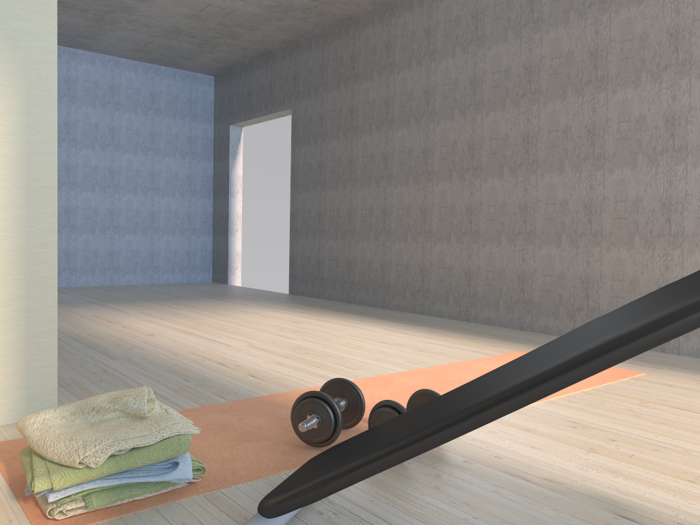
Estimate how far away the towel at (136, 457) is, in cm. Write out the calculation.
Edges: (21, 464), (188, 451)
Actual span ≈ 43.4 cm
Apparent span = √((188 − 21)² + (464 − 451)²) = 168 px
Focal length ≈ 610 px
Distance = focal length × actual span ÷ apparent span = 610 × 43.4 ÷ 168 = 157.6 cm
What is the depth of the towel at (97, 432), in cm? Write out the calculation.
Edges: (17, 421), (198, 432)
Actual span ≈ 47.8 cm
Apparent span = √((198 − 17)² + (432 − 421)²) = 181 px
Distance = focal length × actual span ÷ apparent span = 610 × 47.8 ÷ 181 = 161.1 cm
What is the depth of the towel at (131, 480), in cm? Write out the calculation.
Edges: (42, 508), (203, 466)
Actual span ≈ 44.5 cm
Apparent span = √((203 − 42)² + (508 − 466)²) = 166 px
Distance = focal length × actual span ÷ apparent span = 610 × 44.5 ÷ 166 = 163.5 cm
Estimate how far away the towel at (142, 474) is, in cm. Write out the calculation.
Edges: (48, 501), (192, 464)
Actual span ≈ 39.1 cm
Apparent span = √((192 − 48)² + (501 − 464)²) = 149 px
Distance = focal length × actual span ÷ apparent span = 610 × 39.1 ÷ 149 = 160.1 cm
